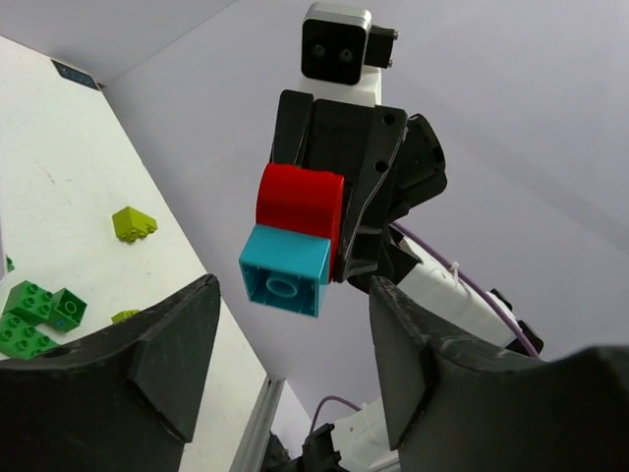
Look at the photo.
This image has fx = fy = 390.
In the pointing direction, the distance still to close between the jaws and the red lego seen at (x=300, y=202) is 2.3 cm.
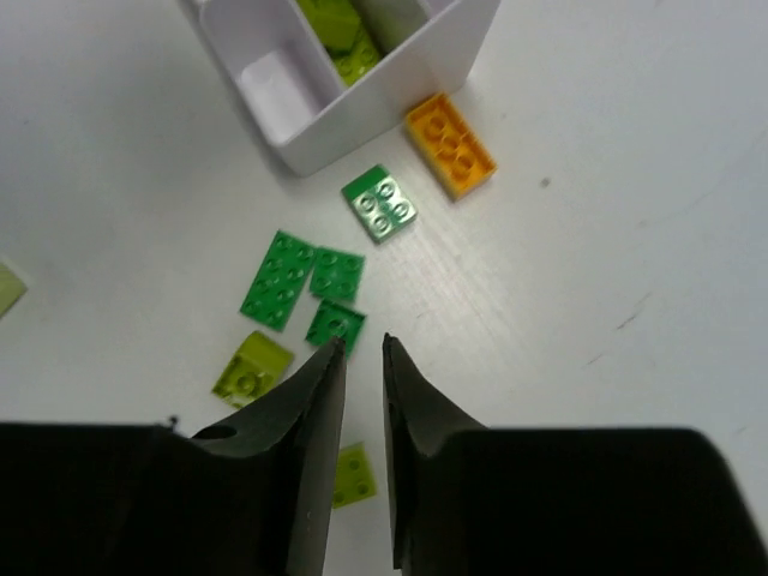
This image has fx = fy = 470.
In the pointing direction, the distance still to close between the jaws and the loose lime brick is 7.7 cm.
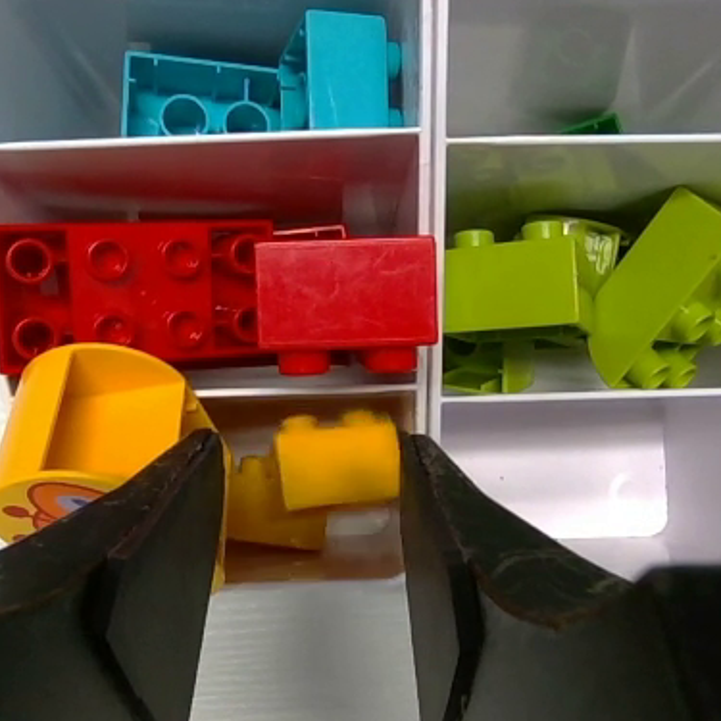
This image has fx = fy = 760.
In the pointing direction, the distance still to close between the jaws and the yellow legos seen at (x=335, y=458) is 1.9 cm.
